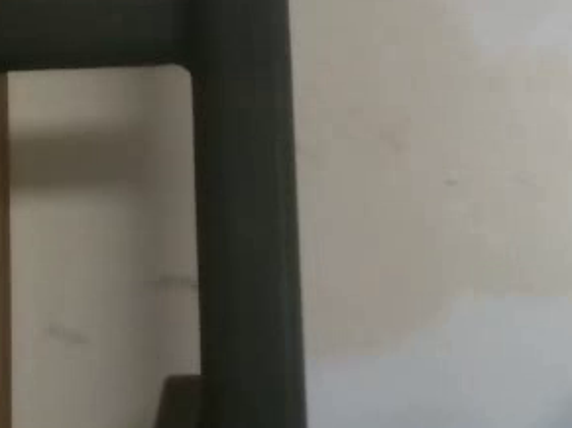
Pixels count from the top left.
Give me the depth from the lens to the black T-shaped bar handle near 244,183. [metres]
0.145 m.
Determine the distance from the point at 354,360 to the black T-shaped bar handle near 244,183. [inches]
3.9 in.
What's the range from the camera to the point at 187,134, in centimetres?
24.2 cm.
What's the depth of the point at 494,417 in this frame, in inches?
9.3 in.
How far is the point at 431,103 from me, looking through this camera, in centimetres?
24.2 cm.
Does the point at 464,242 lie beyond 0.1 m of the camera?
Yep.
